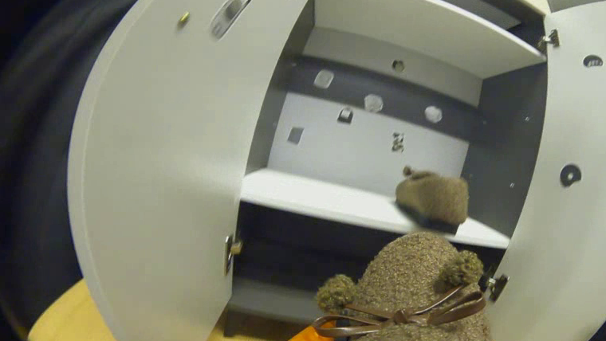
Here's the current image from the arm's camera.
Farther one, the surface at (x=324, y=262) or the surface at (x=370, y=325)? -> The surface at (x=324, y=262).
In terms of distance from the camera, by what margin does the surface at (x=316, y=169) exceed the surface at (x=139, y=208)? -> 571 mm.
does the surface at (x=520, y=117) sit further than 210 mm away from the lens -> Yes.
If you measured straight from the surface at (x=520, y=117) to the surface at (x=139, y=208) with a ruler, what would you get? -> 716 mm.
Is the surface at (x=513, y=332) further away from the camera than the surface at (x=337, y=253)? -> No.
Kindly provide the distance between the surface at (x=370, y=325) and the surface at (x=316, y=169). -> 646 mm.
Judging from the image, how far is the surface at (x=324, y=262) from the surface at (x=337, y=253)? -> 80 mm.
